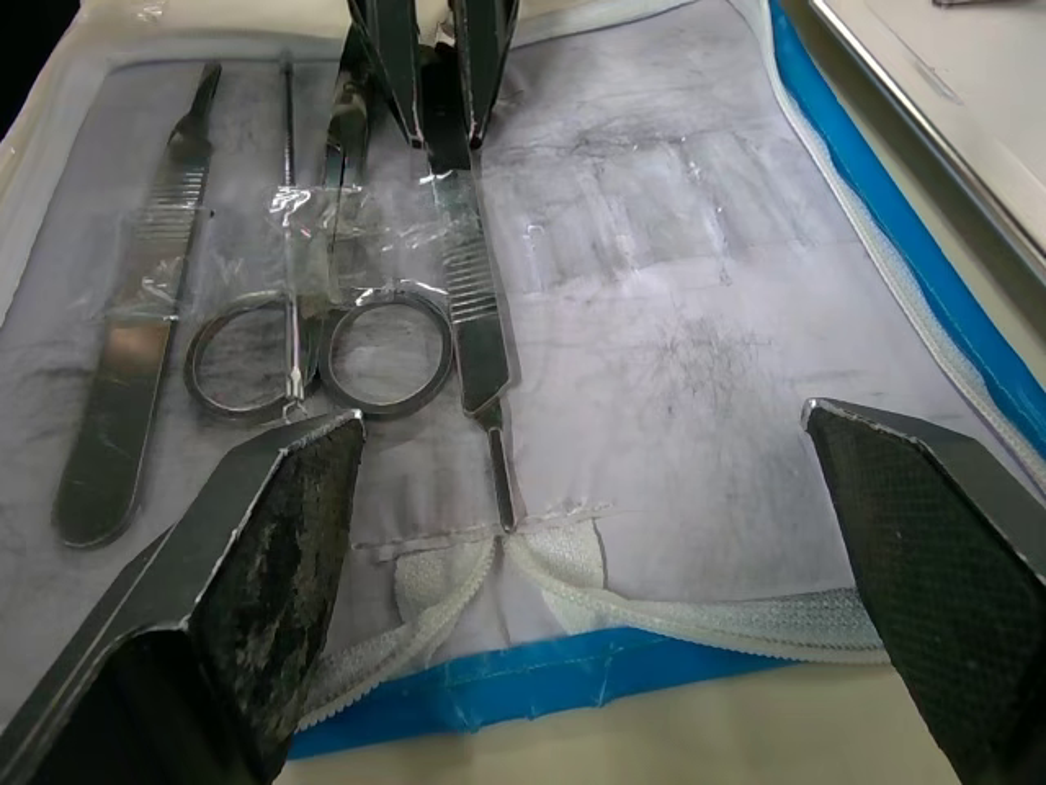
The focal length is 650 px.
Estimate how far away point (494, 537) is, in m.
0.10
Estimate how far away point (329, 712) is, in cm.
8.0
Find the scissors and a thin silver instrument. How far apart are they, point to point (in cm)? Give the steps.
Scissors: pixel (314, 334), depth ≈ 11.6 cm
Thin silver instrument: pixel (103, 470), depth ≈ 10.0 cm
Offset in the image plane ≈ 3.6 cm
Depth offset = 11.6 − 10.0 = 1.6 cm
Straight-line distance = √(offset in the image plane² + depth offset²) = √(3.6² + 1.6²) = 3.9 cm
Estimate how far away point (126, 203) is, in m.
0.13
